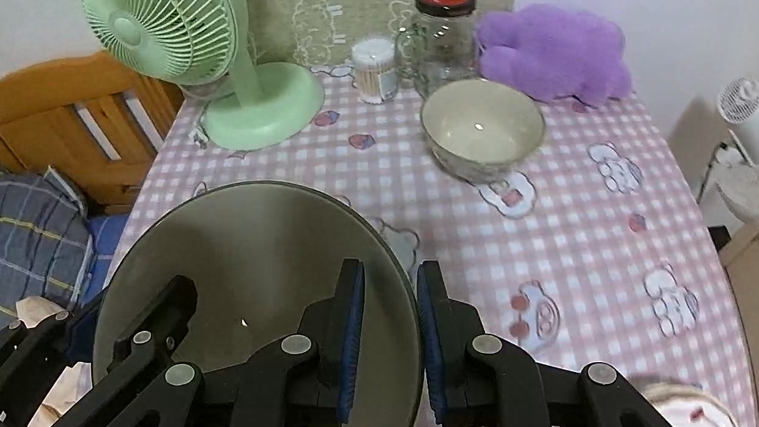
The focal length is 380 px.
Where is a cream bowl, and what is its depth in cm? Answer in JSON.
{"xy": [481, 128], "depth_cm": 40.4}
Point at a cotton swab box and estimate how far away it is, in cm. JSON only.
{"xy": [373, 70], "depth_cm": 44.7}
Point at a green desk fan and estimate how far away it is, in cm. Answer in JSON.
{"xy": [170, 33], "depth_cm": 27.1}
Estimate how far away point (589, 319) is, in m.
0.289
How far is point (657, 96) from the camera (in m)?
0.574
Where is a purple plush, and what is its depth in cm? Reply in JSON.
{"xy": [556, 51], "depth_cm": 43.2}
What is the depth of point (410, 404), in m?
0.083
